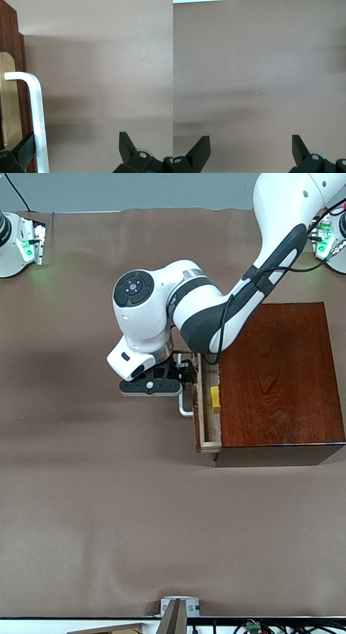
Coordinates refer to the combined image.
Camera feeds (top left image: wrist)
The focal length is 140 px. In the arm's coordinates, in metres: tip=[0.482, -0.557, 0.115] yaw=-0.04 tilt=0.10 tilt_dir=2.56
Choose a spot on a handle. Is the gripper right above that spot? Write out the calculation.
Handle: pixel (37, 108)
Where the gripper would land: (87, 116)
Gap right in the picture ≈ -0.035 m
Gap up in the picture ≈ 0.044 m
Picture right, in the arm's axes = (cos(yaw), sin(yaw)) = (cos(-0.04), sin(-0.04)) = (0.999, -0.040)
Picture up, in the arm's axes = (-sin(yaw), cos(yaw)) = (0.040, 0.999)
Move = gap right * picture right + gap up * picture up = -0.035 * (0.999, -0.040) + 0.044 * (0.040, 0.999) = (-0.033, 0.045) m
New position = tip + move = (0.482, -0.557) + (-0.033, 0.045) = (0.449, -0.512) m
Distance to move = sqrt((-0.033)^2 + 0.045^2) = 0.056 m
Lined up (within 0.02 m)? 0.056 >= 0.02, so no
